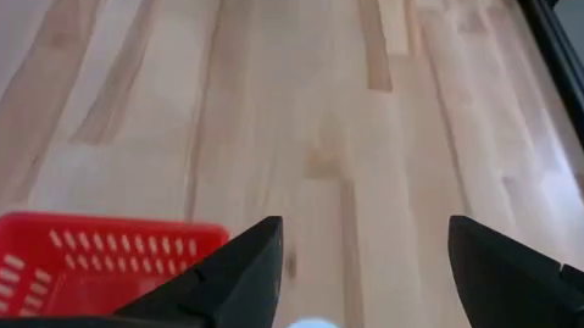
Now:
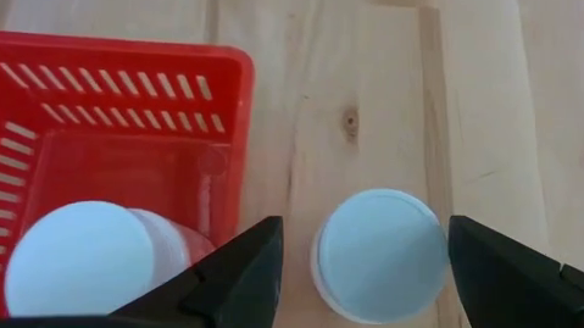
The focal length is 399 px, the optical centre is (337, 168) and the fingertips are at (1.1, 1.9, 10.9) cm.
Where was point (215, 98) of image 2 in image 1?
[198, 253]
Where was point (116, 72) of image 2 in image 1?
[131, 238]
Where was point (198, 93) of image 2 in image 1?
[187, 250]
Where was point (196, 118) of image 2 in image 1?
[181, 265]
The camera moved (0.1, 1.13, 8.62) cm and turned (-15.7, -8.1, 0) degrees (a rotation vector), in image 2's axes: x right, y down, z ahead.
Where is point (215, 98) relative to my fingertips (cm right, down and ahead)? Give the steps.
Match in image 1: (198, 253)
Lens distortion: small
Without the rotation = (198, 253) rotated by (15.7, 8.1, 0) degrees = (261, 141)
Parallax in x = 261 - 215 = 46 px
Pixels from centre = 261 - 337 = -76 px
Depth = (focal length × move right - pixels from centre × move ahead) / parallax = (399 × 0.1 - (-76) × 8.62) / 46 = (39.9 - (-655.12)) / 46 = 695.02 / 46 = 15.1 cm
Right of the camera = (x - centre x) × depth / focal length = (215 - 337) × 15.1 / 399 = -4.6 cm
Down from the camera = (y - centre y) × depth / focal length = (98 - 168) × 15.1 / 399 = -2.6 cm
Offset = (right, down, depth) - fingertips = (-4.6, -2.6, 15.1) - (1.1, 1.9, 10.9) = (-5.7, -4.5, 4.2) cm
Is that point where the fingertips would close? no
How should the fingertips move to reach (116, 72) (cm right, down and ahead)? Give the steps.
Match in image 1: (131, 238)
Lens distortion: small
Without the rotation = (131, 238) rotated by (15.7, 8.1, 0) degrees = (200, 127)
Parallax in x = 200 - 116 = 84 px
Pixels from centre = 200 - 337 = -137 px
Depth = (focal length × move right - pixels from centre × move ahead) / parallax = (399 × 0.1 - (-137) × 8.62) / 84 = (39.9 - (-1180.94)) / 84 = 1220.84 / 84 = 14.5 cm
Right of the camera = (x - centre x) × depth / focal length = (116 - 337) × 14.5 / 399 = -8.0 cm
Down from the camera = (y - centre y) × depth / focal length = (72 - 168) × 14.5 / 399 = -3.5 cm
Offset = (right, down, depth) - fingertips = (-8.0, -3.5, 14.5) - (1.1, 1.9, 10.9) = (-9.1, -5.4, 3.6) cm
Is that point where the fingertips would close? no
